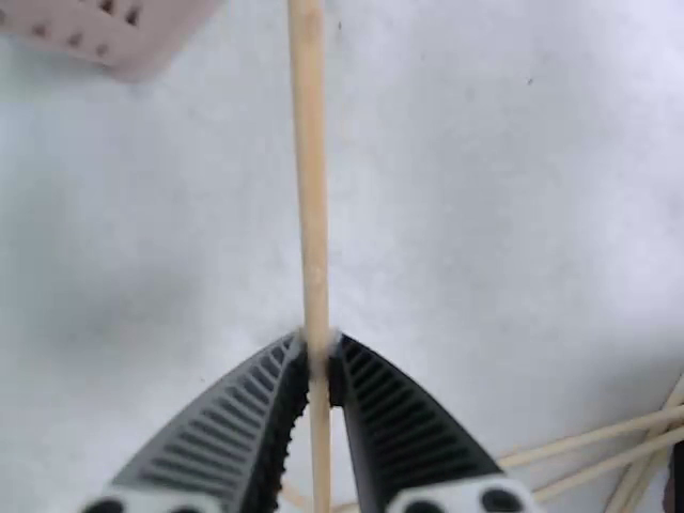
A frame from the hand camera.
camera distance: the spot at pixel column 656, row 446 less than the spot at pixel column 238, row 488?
Nope.
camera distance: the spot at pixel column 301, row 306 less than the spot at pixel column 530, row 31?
Nope.
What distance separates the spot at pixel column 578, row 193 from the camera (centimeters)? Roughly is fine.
19
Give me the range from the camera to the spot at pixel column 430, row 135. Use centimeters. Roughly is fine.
19
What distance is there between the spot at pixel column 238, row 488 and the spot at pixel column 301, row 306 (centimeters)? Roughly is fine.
13
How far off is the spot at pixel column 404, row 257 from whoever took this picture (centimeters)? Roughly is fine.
20
